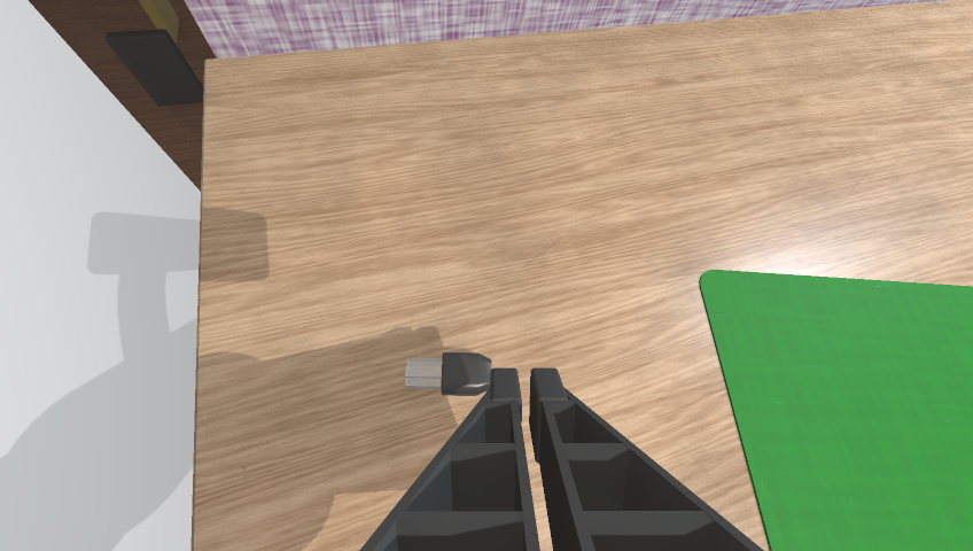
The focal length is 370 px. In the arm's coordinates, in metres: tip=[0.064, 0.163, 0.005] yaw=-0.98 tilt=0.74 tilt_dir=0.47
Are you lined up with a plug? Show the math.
Plug: pixel (450, 373)
Where the gripper would land if lowered vertically: (497, 417)
Offset right in the image ≈ -0.022 m
Offset up in the image ≈ 0.016 m
Image right, in the arm's axes = (cos(yaw), sin(yaw)) = (cos(-0.98), sin(-0.98)) = (0.557, -0.830)
Image up, in the arm's axes = (-sin(yaw), cos(yaw)) = (0.830, 0.557)
Move = offset right × image right + offset up × image up = -0.022 × (0.557, -0.830) + 0.016 × (0.830, 0.557) = (0.001, 0.027) m
Target = tip + move = (0.064, 0.163) + (0.001, 0.027) = (0.065, 0.190) m
Distance to move = √(0.001² + 0.027²) = 0.027 m
Lined up (within 0.02 m)? 0.027 ≥ 0.02, so no
